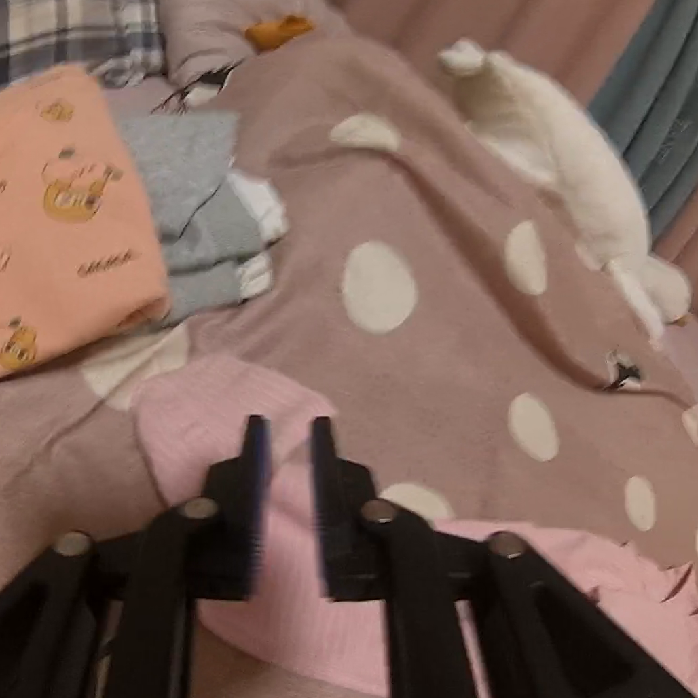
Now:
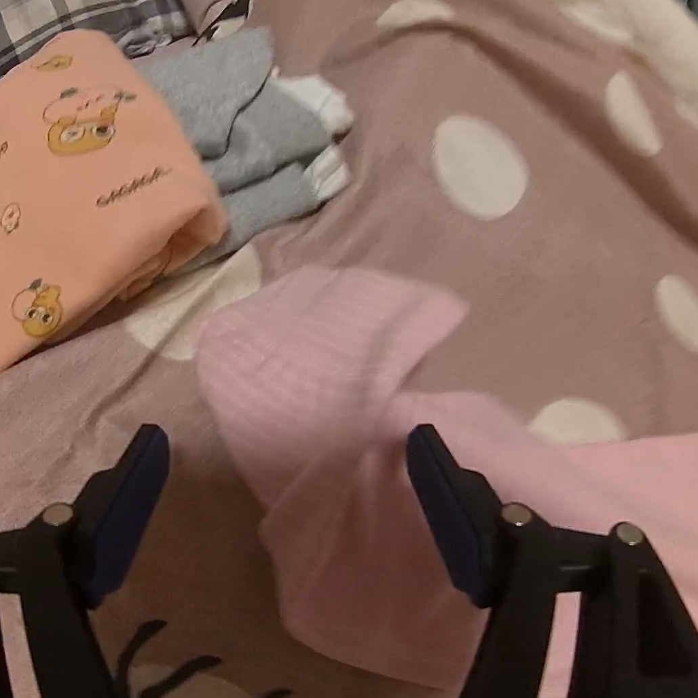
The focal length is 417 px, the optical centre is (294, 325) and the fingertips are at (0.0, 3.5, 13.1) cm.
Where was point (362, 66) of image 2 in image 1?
[307, 175]
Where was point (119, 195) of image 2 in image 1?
[96, 268]
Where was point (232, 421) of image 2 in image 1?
[162, 465]
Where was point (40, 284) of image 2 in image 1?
[19, 323]
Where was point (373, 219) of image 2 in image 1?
[282, 321]
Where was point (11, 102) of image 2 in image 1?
[13, 140]
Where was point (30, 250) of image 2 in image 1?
[14, 292]
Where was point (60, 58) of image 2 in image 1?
[62, 106]
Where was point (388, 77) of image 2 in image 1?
[326, 195]
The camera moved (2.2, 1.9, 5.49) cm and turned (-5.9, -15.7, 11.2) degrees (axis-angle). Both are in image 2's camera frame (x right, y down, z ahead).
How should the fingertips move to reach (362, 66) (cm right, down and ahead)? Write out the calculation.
Same point in image 1: (307, 175)
Lens distortion: too large to triangulate
Estimated depth ≈ 24.8 cm
Right of the camera ≈ 4.8 cm
Down from the camera ≈ -18.0 cm
From the fingertips = (right, down, depth) − fingertips = (4.8, -18.0, 24.8) − (0.0, 3.5, 13.1) = (4.8, -21.5, 11.7) cm
Is that point where the fingertips would close? no
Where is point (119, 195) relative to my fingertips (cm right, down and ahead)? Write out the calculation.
Same point in image 1: (96, 268)
Lens distortion: large, but it mostly cancels out here
With the camera's turn undone = (96, 268) rotated by (5.9, 15.7, -11.2) degrees = (210, 257)
Disparity in x = 210 − 119 = 91 px
Pixels from centre = 210 − 294 = -84 px
Depth = (focal length × move right − pixels from centre × move ahead) / disparity = (417 × 2.2 − (-84) × 5.49) / 91 = (917.4 − (-461.16)) / 91 = 1378.56 / 91 = 15.1 cm
Right of the camera ≈ -7.1 cm
Down from the camera ≈ -5.2 cm
From the fingertips = (right, down, depth) − fingertips = (-7.1, -5.2, 15.1) − (0.0, 3.5, 13.1) = (-7.1, -8.7, 2.0) cm
Is that point where the fingertips would close? no
